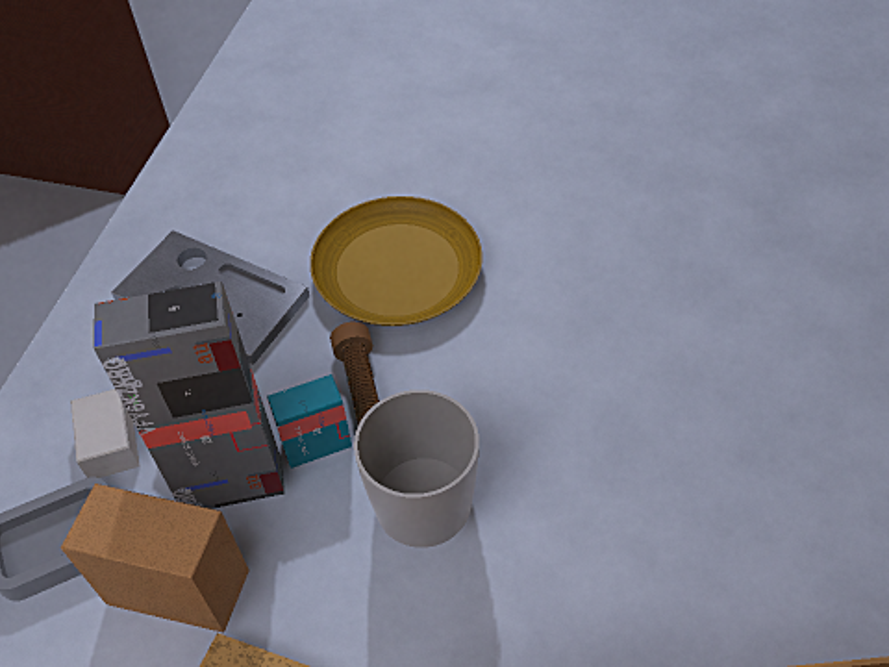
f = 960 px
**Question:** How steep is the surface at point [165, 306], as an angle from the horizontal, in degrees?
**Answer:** 0

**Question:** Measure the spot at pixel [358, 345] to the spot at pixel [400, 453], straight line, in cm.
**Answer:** 10.1

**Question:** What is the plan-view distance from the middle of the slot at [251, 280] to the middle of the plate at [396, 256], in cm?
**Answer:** 12.1

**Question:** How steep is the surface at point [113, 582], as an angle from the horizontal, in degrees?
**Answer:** 90

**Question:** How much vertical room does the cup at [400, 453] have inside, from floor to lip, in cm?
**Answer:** 7.7

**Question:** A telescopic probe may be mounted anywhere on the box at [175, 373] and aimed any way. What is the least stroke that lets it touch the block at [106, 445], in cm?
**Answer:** 3.2

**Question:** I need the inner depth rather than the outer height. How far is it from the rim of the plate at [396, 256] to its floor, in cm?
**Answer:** 1.5

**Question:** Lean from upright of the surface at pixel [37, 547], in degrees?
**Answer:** 90

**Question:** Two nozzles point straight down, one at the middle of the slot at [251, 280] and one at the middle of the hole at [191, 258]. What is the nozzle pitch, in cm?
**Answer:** 5.9

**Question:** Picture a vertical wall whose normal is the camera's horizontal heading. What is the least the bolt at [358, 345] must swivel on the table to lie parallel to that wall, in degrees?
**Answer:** 76

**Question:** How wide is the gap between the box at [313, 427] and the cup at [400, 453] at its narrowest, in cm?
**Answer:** 3.2

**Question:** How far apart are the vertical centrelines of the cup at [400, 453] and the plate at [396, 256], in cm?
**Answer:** 22.2

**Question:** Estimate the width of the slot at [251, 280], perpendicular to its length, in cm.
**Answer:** 1.3

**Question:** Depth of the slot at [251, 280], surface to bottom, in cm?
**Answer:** 0.4

